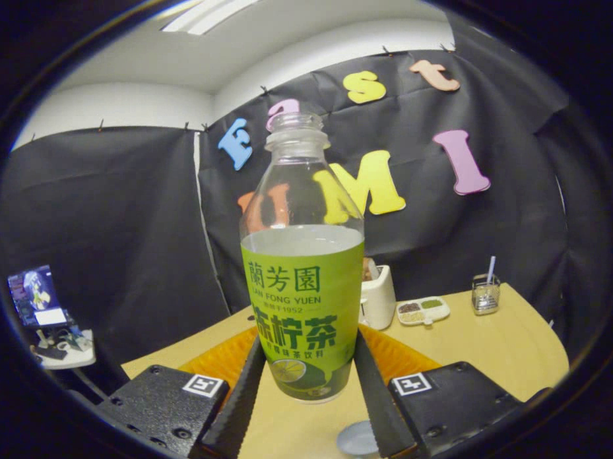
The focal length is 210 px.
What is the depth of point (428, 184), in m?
0.686
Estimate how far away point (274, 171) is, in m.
0.097
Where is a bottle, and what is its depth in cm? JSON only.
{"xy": [303, 219], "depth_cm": 8.7}
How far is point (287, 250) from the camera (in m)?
0.085
